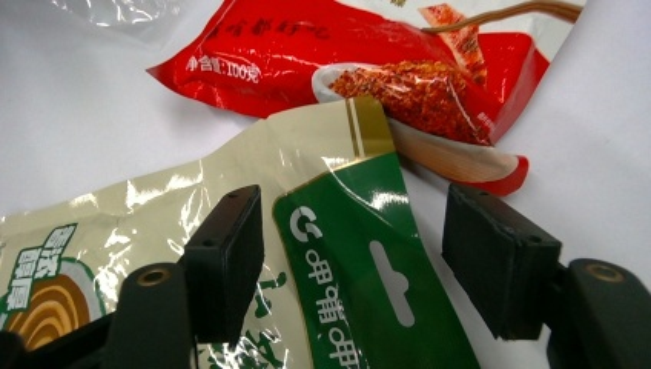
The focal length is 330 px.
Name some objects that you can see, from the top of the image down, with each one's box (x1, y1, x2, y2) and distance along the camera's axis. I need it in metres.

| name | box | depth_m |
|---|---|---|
| red seasoning packet | [149, 0, 548, 195] | 0.125 |
| green and beige packet | [0, 98, 478, 369] | 0.098 |

